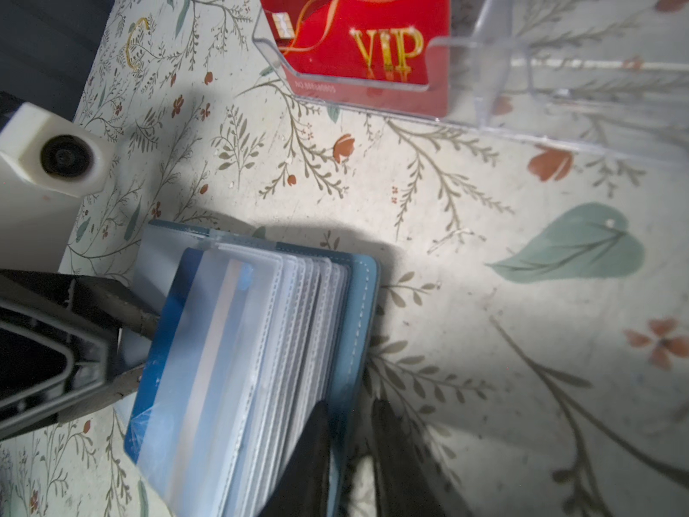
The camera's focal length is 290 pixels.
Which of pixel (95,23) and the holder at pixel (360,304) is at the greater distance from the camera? Probably pixel (95,23).
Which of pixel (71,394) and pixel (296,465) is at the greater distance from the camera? Farther: pixel (71,394)
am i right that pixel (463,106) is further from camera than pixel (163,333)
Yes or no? no
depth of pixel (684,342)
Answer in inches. Its depth is about 2.5 inches.
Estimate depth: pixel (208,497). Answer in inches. Estimated at 3.8 inches.
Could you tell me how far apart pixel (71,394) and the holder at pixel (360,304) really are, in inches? That's roughly 3.9 inches.
